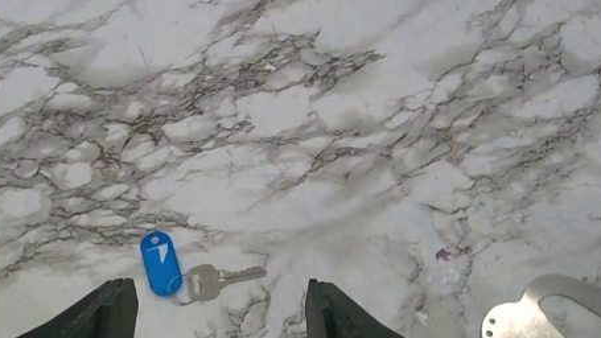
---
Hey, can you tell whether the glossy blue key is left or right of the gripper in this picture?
left
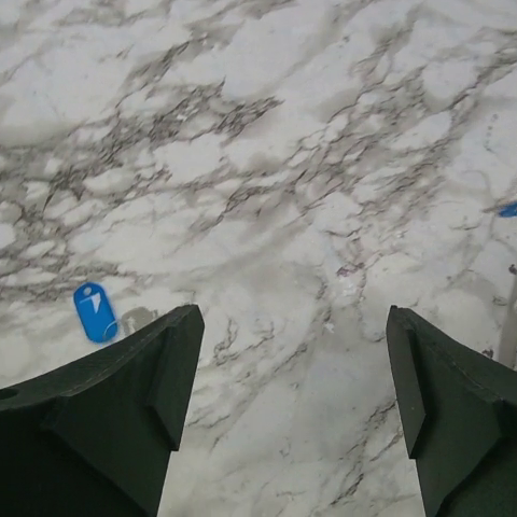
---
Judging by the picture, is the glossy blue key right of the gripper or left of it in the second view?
left
